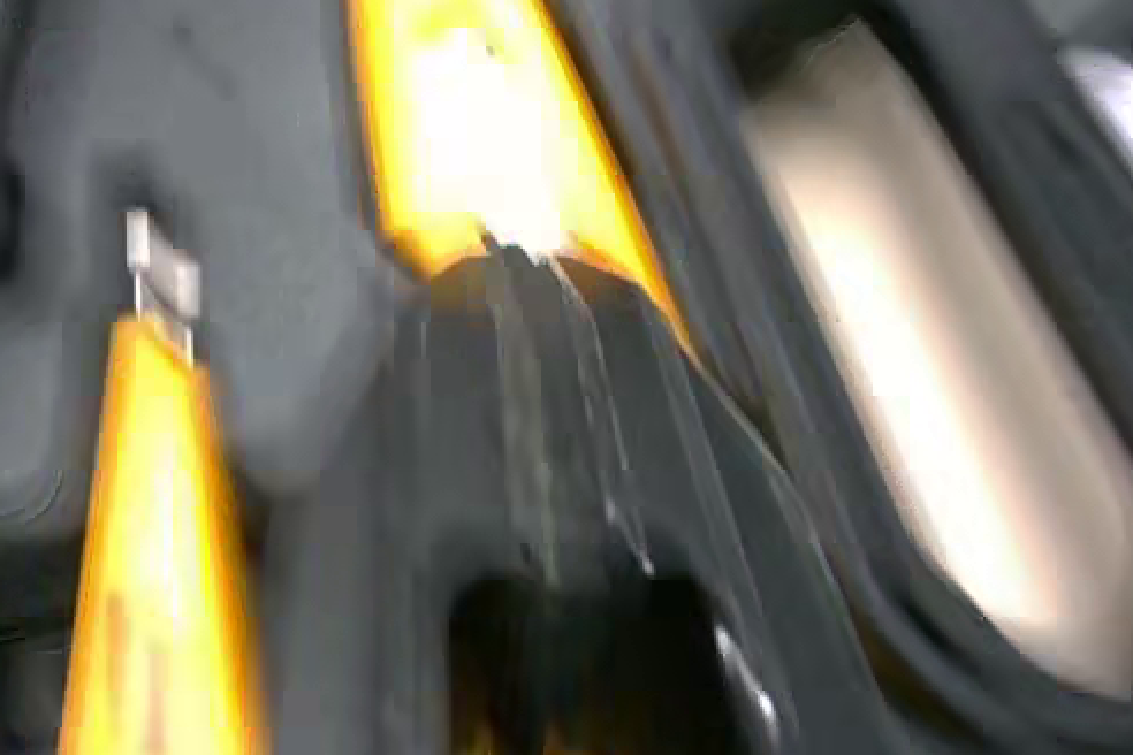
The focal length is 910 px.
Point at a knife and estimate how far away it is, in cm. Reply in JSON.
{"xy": [466, 125], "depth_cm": 9.8}
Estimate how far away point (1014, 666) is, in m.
0.07
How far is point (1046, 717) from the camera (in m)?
0.07
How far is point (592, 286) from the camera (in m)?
0.07
